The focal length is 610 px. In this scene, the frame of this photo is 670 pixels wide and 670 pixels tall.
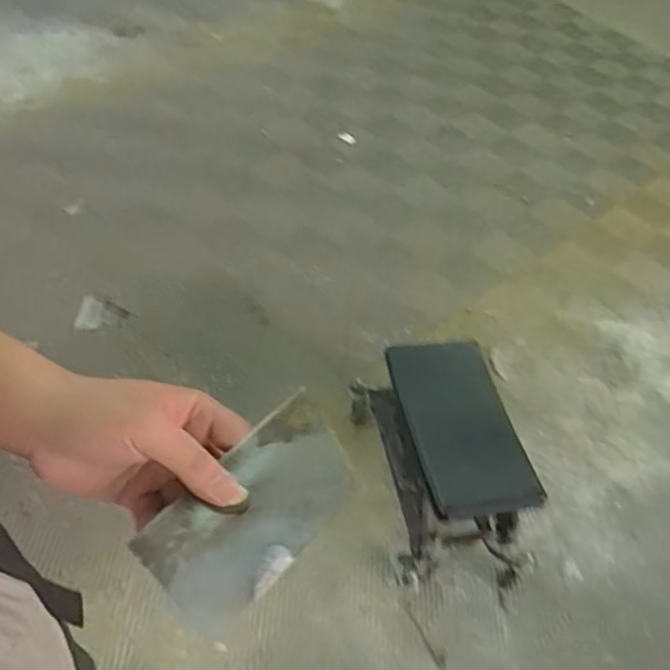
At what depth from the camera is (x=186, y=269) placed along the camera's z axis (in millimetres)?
1444

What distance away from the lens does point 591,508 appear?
52.10 inches

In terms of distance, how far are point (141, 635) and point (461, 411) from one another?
0.732 metres

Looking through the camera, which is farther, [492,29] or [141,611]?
[141,611]

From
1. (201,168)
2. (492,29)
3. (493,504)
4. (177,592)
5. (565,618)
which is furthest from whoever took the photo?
(201,168)

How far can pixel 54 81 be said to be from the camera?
4.734ft

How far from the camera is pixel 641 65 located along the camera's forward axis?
1022mm

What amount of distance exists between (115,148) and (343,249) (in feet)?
1.952

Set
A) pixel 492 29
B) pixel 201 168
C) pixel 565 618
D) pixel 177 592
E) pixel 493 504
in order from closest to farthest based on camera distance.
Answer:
pixel 177 592 < pixel 492 29 < pixel 493 504 < pixel 565 618 < pixel 201 168

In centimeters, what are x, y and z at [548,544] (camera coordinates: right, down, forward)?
(45.8, 44.7, 130.3)

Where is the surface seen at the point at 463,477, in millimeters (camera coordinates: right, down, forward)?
(235, 262, 1116)

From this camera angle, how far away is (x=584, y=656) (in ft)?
3.898

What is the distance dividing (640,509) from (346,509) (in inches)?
24.95

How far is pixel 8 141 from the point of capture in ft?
4.676

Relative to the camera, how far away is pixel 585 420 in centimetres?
139.5

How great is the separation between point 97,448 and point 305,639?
99.2 centimetres

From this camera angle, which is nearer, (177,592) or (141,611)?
(177,592)

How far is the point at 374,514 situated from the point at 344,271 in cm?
58.1

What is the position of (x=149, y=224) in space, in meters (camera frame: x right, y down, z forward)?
(-0.449, -0.268, 1.472)

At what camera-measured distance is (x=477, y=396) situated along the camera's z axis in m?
1.168

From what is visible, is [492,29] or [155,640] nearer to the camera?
[492,29]

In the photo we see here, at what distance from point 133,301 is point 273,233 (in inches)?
14.77

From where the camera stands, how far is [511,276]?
144.2 centimetres
